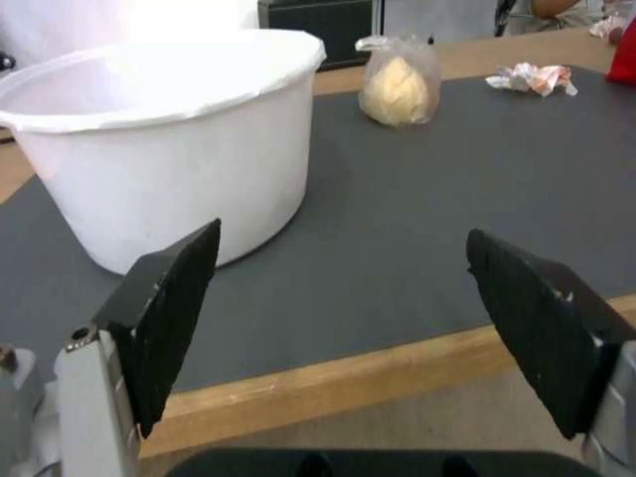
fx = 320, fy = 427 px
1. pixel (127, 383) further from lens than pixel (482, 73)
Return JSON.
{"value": false}
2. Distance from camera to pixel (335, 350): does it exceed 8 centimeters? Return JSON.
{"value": true}
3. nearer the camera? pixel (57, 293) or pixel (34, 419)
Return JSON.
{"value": "pixel (34, 419)"}
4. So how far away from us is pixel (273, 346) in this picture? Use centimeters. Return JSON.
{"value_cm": 17.8}
